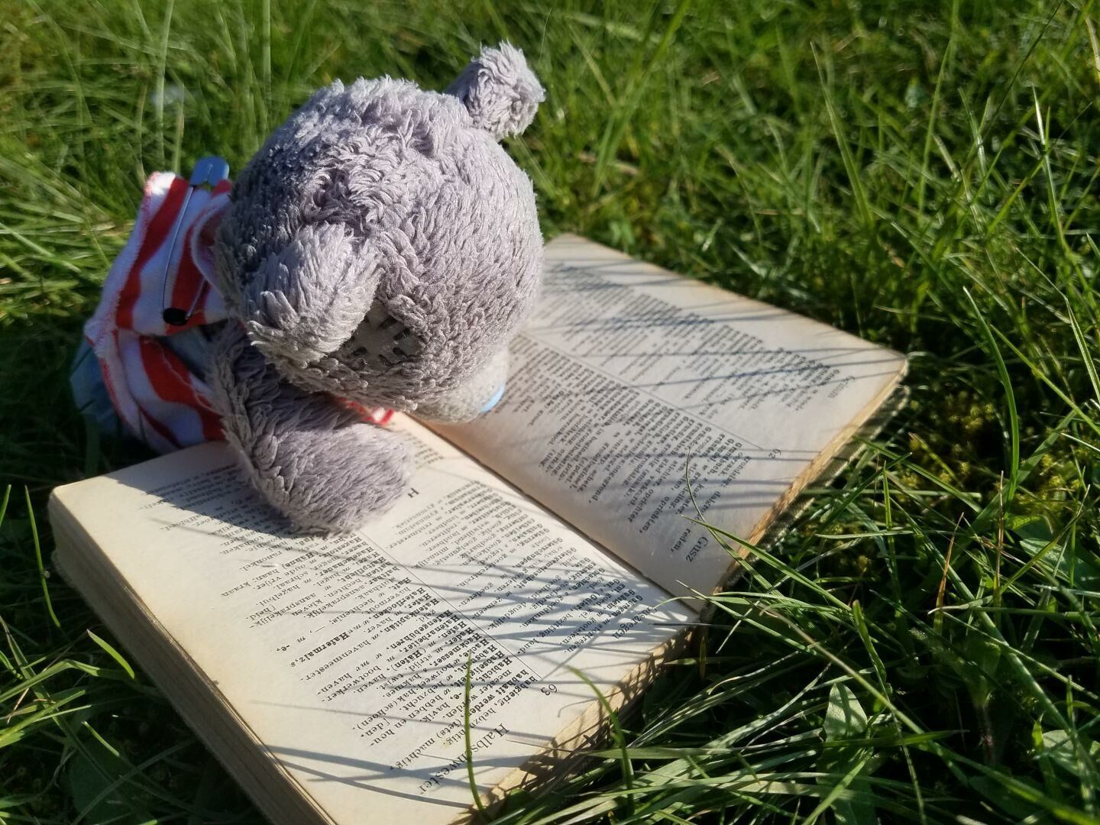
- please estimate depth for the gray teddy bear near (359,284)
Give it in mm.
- About 202 millimetres.
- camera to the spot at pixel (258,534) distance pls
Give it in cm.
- About 23.4 centimetres.
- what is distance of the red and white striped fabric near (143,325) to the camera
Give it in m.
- About 0.244 metres.
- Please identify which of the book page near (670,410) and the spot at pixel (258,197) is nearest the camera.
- The spot at pixel (258,197).
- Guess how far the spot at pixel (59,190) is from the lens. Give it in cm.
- About 31.5 centimetres.
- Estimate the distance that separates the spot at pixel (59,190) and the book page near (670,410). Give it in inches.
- About 7.2 inches.
